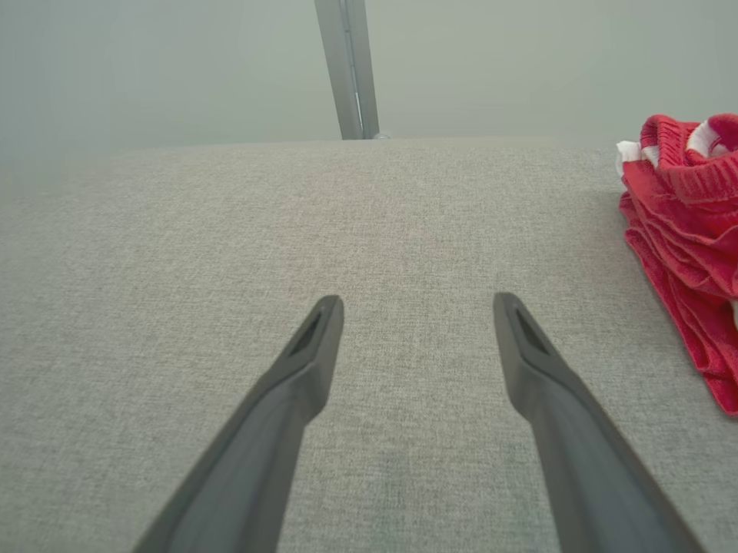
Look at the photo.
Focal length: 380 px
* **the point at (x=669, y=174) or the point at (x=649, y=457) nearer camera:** point at (x=649, y=457)
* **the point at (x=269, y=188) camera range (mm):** 309
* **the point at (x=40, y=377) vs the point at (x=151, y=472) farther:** point at (x=40, y=377)
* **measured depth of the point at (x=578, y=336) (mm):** 176
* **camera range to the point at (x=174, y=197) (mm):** 318
